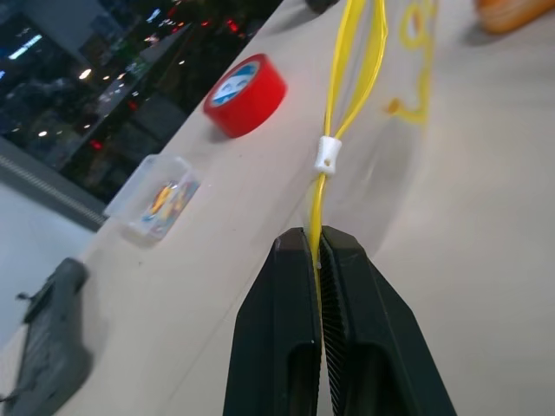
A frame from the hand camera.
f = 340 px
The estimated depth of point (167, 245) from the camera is 0.378 metres.
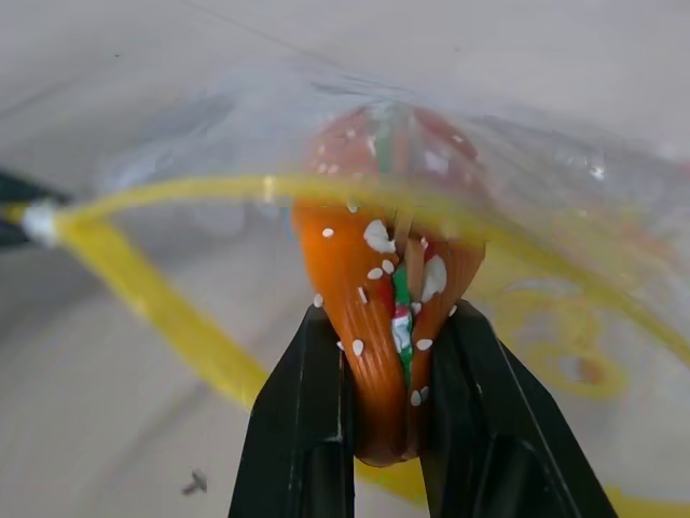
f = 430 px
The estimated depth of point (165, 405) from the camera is 0.153 metres.
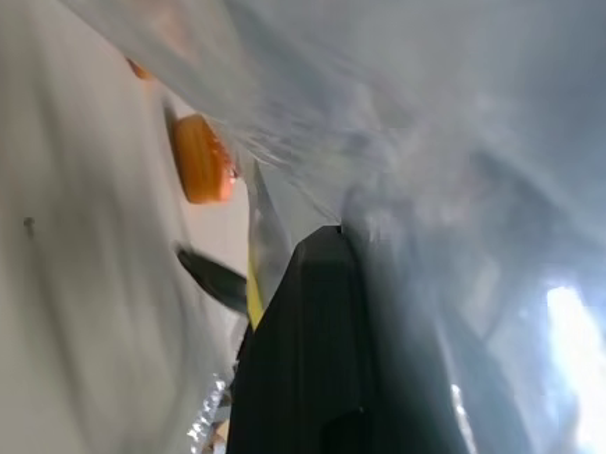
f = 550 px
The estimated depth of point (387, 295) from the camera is 0.070 metres.
